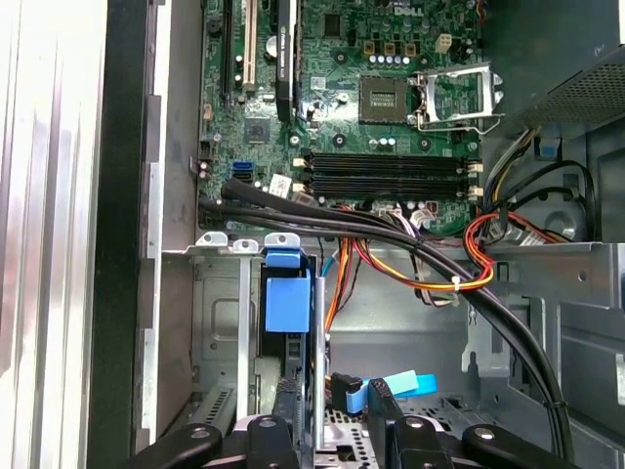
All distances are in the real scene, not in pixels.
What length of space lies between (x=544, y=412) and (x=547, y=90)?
0.710 feet

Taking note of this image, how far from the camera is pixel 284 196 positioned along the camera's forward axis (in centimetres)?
26.2

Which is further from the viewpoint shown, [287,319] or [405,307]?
[405,307]

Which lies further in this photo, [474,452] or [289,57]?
[289,57]

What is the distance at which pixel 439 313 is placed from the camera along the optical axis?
0.349 m

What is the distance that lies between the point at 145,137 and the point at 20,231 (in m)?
0.248

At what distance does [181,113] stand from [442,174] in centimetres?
21.7

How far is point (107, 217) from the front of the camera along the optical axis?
16.9 cm

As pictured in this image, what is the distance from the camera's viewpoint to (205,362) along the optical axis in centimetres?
33.2

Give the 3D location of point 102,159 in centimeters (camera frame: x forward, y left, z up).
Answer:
(17.1, 9.4, 3.5)

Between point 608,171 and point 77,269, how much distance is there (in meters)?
0.471

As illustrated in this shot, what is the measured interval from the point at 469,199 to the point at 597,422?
0.187 metres

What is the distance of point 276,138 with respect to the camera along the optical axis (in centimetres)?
33.3

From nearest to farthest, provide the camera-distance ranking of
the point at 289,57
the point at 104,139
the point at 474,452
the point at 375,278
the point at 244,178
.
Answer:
the point at 474,452
the point at 104,139
the point at 289,57
the point at 244,178
the point at 375,278

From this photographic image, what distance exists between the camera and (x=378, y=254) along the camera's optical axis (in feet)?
1.139

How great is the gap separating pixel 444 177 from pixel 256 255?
0.211 metres

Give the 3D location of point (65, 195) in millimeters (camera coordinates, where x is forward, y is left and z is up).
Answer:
(341, 220, 38)

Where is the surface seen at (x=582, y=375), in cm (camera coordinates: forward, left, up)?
(21.6, -15.3, -7.7)

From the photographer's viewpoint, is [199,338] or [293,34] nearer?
[293,34]

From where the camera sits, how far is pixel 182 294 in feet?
0.991

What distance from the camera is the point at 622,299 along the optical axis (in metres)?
0.191

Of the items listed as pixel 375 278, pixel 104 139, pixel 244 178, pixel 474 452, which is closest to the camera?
pixel 474 452

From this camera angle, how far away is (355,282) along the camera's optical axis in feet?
1.138
